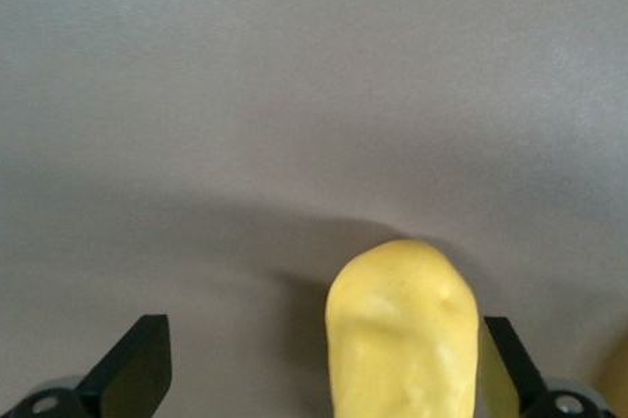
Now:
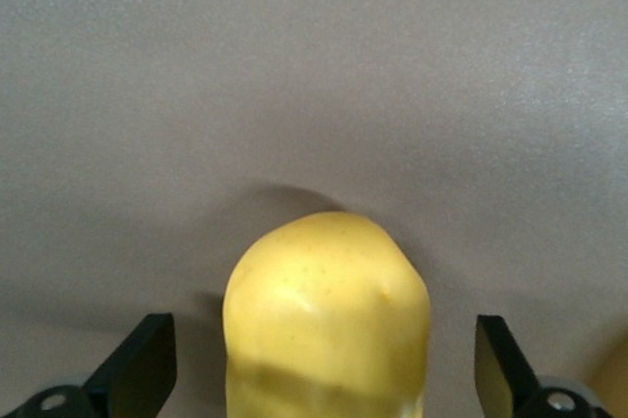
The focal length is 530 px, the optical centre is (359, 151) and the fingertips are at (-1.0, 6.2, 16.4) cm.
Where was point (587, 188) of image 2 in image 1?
[597, 207]
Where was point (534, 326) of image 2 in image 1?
[556, 325]
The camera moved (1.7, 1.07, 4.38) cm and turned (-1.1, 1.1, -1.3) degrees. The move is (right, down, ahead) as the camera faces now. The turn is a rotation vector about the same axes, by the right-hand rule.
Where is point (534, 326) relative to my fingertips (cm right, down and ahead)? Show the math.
In image 1: (556, 325)
Lens distortion: small, but the shift is too small to rely on once the turn is undone
Estimated depth ≈ 17.4 cm
Right of the camera = (x - centre x) * depth / focal length = (534 - 359) * 17.4 / 530 = 5.7 cm
Down from the camera = (y - centre y) * depth / focal length = (326 - 151) * 17.4 / 530 = 5.7 cm
Offset = (right, down, depth) - fingertips = (5.7, 5.7, 17.4) - (-1.0, 6.2, 16.4) = (6.7, -0.5, 1.0) cm
Would the fingertips close on that exact spot? no
